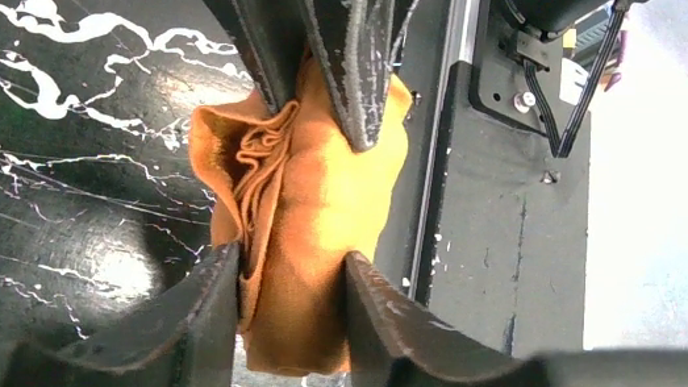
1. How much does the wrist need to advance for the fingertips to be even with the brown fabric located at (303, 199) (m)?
0.006
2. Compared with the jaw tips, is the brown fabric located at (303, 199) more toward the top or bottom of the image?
top
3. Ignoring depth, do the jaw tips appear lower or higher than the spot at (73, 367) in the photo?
higher
